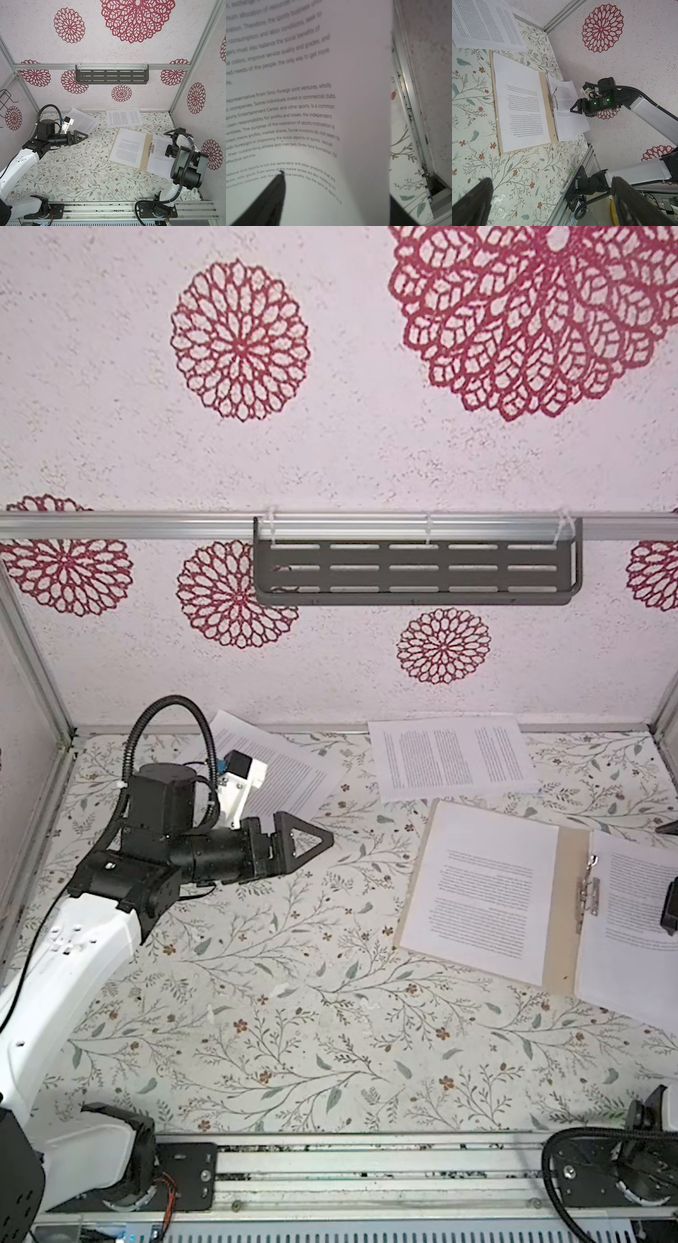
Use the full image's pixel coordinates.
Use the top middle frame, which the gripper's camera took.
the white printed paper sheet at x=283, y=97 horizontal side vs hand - Left.
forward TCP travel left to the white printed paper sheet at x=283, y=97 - 3 centimeters.
